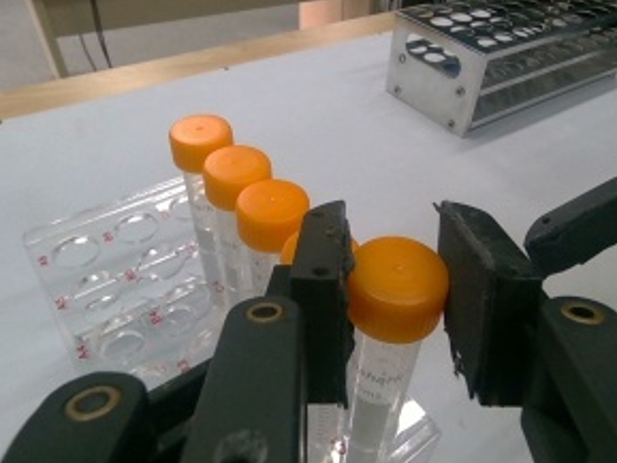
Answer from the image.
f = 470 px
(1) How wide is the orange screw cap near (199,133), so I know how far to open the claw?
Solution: 1.9 cm
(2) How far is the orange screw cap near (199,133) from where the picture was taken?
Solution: 15.3 cm
